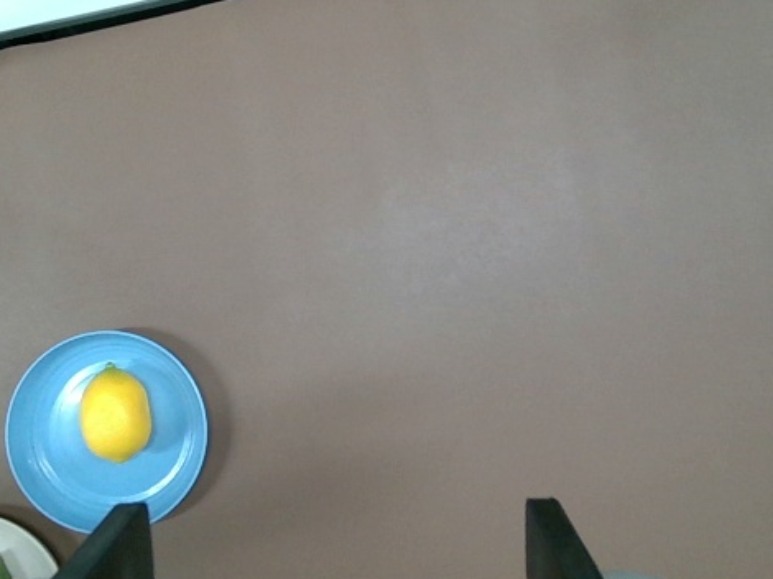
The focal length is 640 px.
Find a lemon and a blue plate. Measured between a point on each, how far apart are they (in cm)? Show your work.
Lemon: at (112, 410), depth ≈ 58.0 cm
Blue plate: at (66, 481), depth ≈ 63.0 cm
Difference across the image ≈ 10.6 cm
Depth difference = 63.0 - 58.0 = 5.0 cm
Distance = √(difference across the image² + depth difference²) = √(10.6² + 5.0²) = 11.7 cm
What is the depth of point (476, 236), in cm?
64.9
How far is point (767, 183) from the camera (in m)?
0.649
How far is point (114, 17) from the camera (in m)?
0.675
